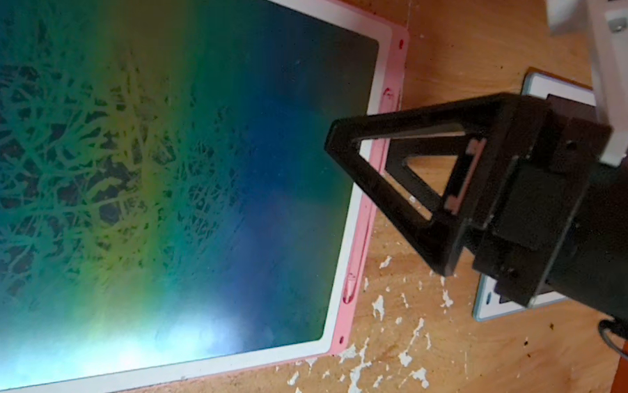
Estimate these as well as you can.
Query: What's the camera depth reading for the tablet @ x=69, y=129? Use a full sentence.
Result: Seen from the camera, the tablet @ x=69, y=129 lies at a depth of 16.9 centimetres.
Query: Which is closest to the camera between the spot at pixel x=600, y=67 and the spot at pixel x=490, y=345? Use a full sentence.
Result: Between the spot at pixel x=490, y=345 and the spot at pixel x=600, y=67, the nearer to the camera turns out to be the spot at pixel x=600, y=67.
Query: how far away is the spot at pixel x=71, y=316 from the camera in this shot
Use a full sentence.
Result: Along the camera's viewing axis, the spot at pixel x=71, y=316 is 18.2 centimetres out.
